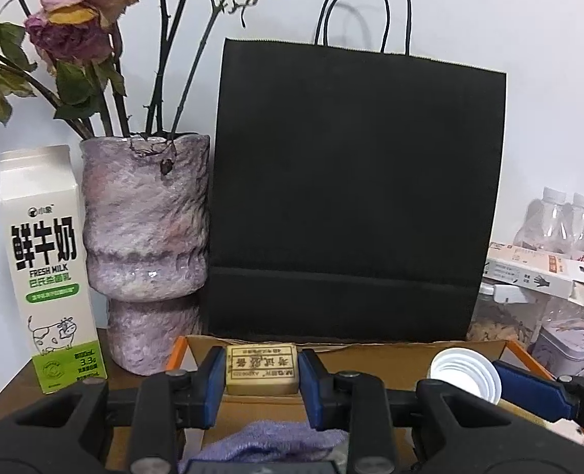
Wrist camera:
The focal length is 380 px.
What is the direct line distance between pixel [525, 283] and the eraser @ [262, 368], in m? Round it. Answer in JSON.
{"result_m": 0.31}
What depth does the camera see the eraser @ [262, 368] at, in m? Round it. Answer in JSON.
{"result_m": 0.14}
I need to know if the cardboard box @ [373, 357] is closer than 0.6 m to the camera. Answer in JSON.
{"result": true}
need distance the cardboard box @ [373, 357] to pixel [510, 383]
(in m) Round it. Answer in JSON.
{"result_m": 0.18}
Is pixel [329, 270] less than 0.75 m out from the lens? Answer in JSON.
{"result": true}
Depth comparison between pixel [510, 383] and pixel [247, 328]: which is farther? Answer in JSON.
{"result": "pixel [247, 328]"}
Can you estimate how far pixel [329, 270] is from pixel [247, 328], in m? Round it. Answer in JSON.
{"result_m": 0.09}
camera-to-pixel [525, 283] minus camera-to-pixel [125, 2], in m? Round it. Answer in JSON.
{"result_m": 0.12}
